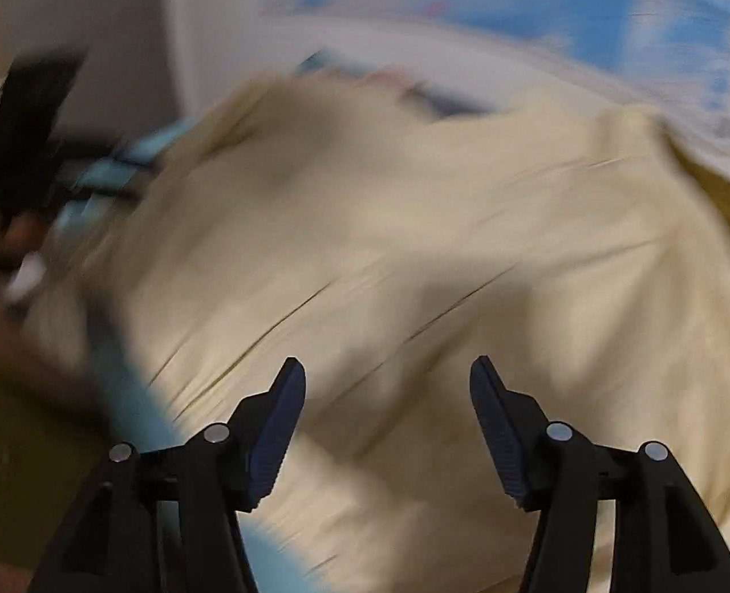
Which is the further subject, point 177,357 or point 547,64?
point 547,64

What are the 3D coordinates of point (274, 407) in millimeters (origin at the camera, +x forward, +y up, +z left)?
(90, -30, 25)

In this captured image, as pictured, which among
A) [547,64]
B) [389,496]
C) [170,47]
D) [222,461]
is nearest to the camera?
[222,461]

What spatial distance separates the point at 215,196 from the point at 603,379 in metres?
0.301

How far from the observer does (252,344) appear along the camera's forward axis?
0.635ft

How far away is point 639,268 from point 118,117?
1762 mm

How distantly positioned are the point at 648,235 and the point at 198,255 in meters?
0.339

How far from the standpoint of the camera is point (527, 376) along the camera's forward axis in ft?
0.557

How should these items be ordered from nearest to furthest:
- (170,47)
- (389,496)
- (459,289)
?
(389,496)
(459,289)
(170,47)

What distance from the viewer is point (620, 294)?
17.9 cm

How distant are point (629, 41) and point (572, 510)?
19.71 inches

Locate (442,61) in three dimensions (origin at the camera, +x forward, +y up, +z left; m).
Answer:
(0.470, 0.384, -0.122)

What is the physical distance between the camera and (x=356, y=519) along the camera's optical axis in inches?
5.77

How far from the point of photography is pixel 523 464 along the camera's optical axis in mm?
66

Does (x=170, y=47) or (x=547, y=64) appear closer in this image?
(x=547, y=64)

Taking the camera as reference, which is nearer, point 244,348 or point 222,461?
point 222,461

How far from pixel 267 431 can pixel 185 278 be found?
0.173 metres

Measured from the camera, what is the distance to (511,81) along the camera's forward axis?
0.412 meters

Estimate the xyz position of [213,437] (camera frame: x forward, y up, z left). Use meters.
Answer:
(0.074, -0.034, 0.037)

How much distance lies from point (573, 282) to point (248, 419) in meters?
0.195

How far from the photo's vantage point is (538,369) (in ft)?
0.558

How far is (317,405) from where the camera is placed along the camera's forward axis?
174 millimetres

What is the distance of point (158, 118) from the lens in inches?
49.66
